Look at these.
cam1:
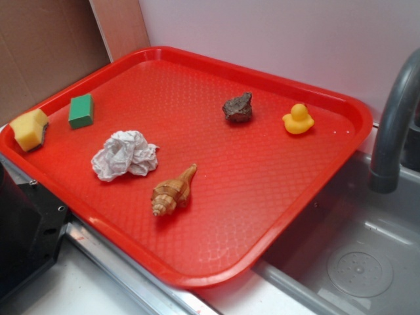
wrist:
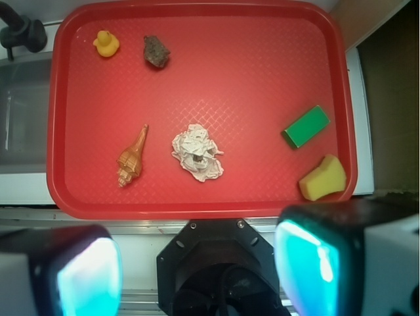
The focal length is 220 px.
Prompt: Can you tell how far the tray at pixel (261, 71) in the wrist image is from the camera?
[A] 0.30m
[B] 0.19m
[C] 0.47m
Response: [A]

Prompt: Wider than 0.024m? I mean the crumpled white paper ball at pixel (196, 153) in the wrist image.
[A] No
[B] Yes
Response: [B]

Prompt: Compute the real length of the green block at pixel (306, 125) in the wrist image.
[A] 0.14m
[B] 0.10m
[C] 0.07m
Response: [C]

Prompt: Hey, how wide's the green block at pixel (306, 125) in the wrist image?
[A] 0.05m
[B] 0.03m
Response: [B]

